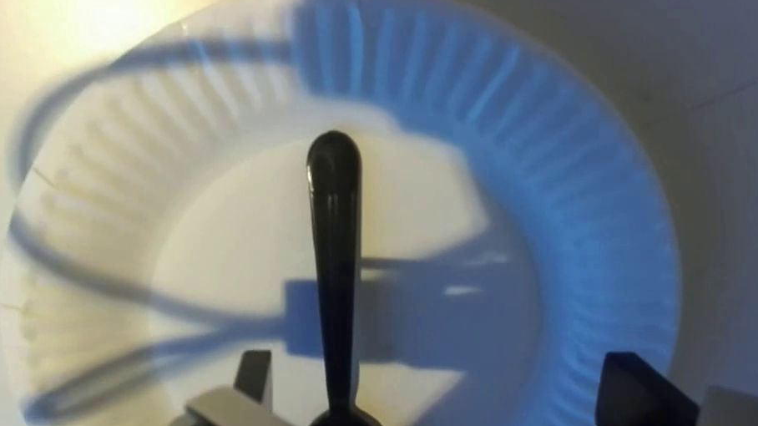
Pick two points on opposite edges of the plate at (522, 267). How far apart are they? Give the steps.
Actual size ≈ 21.4 cm
Edges: (22, 183), (678, 289)
Size in the image = √((678 − 22)² + (289 − 183)²) = 665 px
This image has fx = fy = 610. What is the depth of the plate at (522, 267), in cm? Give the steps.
Depth = focal length × actual size ÷ size in the image = 610 × 21.4 ÷ 665 = 19.6 cm
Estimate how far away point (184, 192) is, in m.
0.198
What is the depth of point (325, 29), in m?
0.174
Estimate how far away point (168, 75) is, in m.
0.182
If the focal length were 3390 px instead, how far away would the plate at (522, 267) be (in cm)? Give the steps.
Depth = focal length × actual size ÷ size in the image = 3390 × 21.4 ÷ 665 = 109.1 cm
